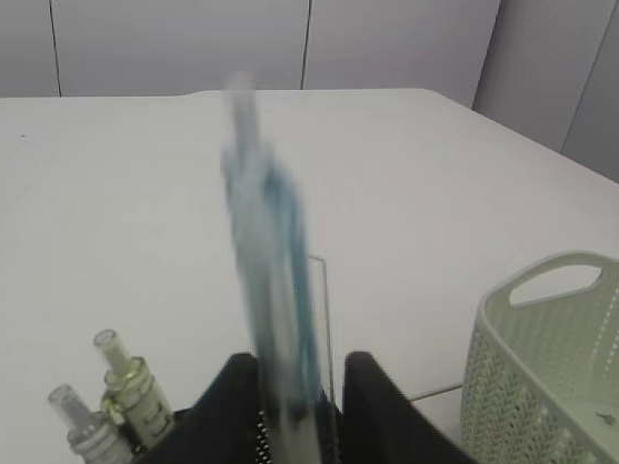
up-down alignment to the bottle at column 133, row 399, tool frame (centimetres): down by 1.1
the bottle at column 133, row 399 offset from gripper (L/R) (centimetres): left by 4.2
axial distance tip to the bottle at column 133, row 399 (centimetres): 1.3
